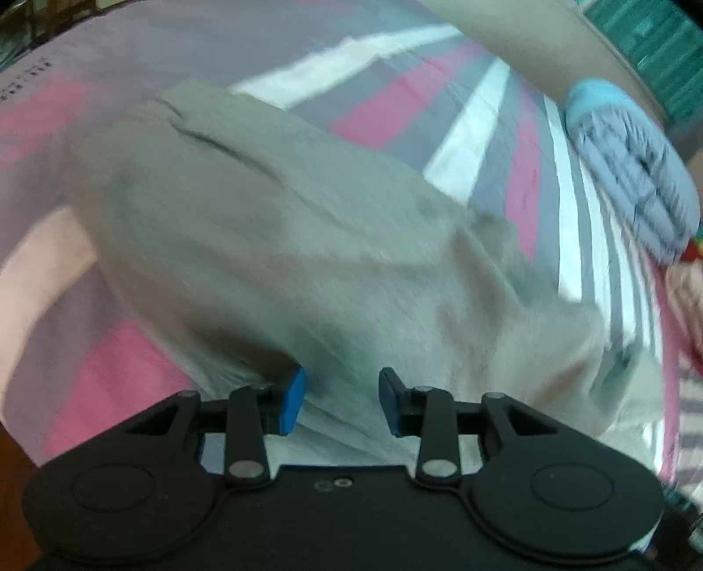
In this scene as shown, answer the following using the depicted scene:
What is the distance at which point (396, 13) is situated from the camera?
0.59 metres

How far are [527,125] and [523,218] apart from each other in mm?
337

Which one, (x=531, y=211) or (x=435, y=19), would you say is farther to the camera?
(x=435, y=19)

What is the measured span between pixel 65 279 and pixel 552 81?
178.6cm

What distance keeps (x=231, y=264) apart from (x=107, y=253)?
3.15 inches

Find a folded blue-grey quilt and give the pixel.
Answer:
[633, 171]

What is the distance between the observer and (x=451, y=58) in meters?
0.54

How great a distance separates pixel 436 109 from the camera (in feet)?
1.24

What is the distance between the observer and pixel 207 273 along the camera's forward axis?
0.17 meters

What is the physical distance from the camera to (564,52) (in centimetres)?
95.7

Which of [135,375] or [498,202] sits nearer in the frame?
[135,375]

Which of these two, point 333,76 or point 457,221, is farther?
point 333,76

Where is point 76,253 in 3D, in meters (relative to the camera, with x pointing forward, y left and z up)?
(0.151, 0.165, 0.024)

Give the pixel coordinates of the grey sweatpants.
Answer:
[330, 229]

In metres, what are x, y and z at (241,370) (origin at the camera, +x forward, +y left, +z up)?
(0.159, 0.053, -0.040)

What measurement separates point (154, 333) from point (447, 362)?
0.571 ft

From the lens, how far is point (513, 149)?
42.6 centimetres

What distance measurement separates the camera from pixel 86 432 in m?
0.12

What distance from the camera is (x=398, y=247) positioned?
216 mm

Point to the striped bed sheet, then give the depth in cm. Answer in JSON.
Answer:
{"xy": [475, 145], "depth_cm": 37.5}
